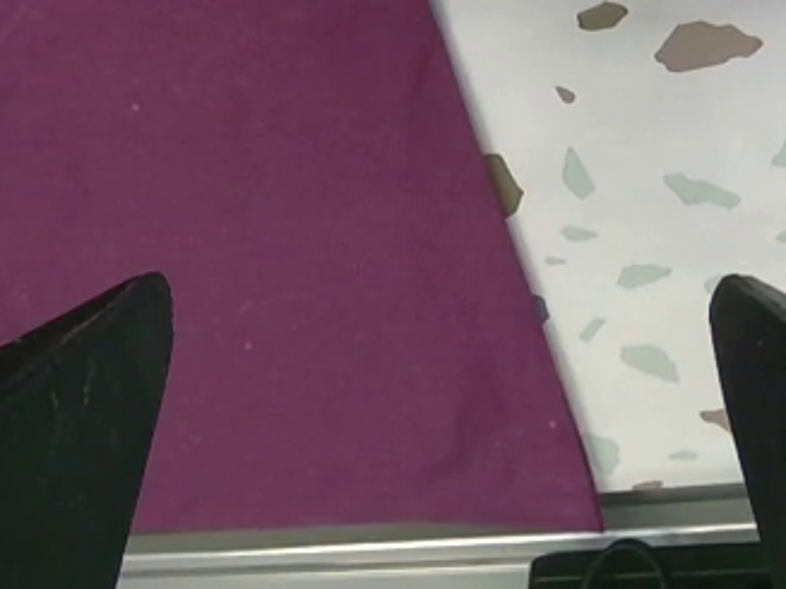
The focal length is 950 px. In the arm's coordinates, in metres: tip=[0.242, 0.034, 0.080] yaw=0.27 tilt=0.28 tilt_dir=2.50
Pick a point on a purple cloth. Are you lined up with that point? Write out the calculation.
Purple cloth: at (42, 1)
Where the gripper would land: (503, 53)
Gap right in the picture ≈ -0.107 m
Gap up in the picture ≈ 0.006 m
Picture right, in the arm's axes = (cos(yaw), sin(yaw)) = (cos(0.27), sin(0.27)) = (0.964, 0.267)
Picture up, in the arm's axes = (-sin(yaw), cos(yaw)) = (-0.267, 0.964)
Move = gap right × picture right + gap up × picture up = -0.107 × (0.964, 0.267) + 0.006 × (-0.267, 0.964) = (-0.105, -0.023) m
Goal = tip + move = (0.242, 0.034) + (-0.105, -0.023) = (0.137, 0.011) m
Distance to move = √((-0.105)² + (-0.023)²) = 0.107 m
Lined up (within 0.02 m)? 0.107 ≥ 0.02, so no
